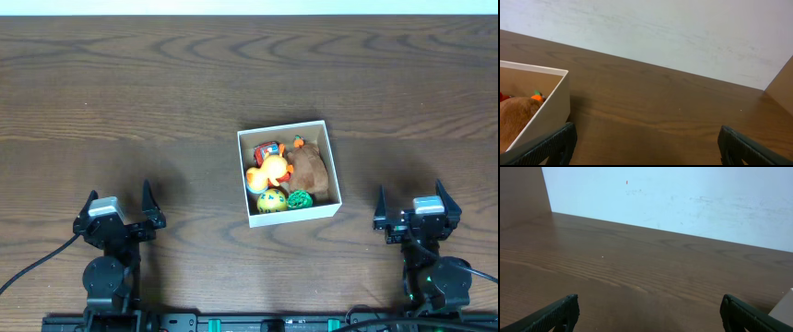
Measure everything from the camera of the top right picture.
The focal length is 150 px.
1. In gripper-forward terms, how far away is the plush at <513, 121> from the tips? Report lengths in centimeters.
7.1 centimeters or so.
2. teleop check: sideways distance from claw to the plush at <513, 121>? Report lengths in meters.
It comes to 0.162 meters to the left.
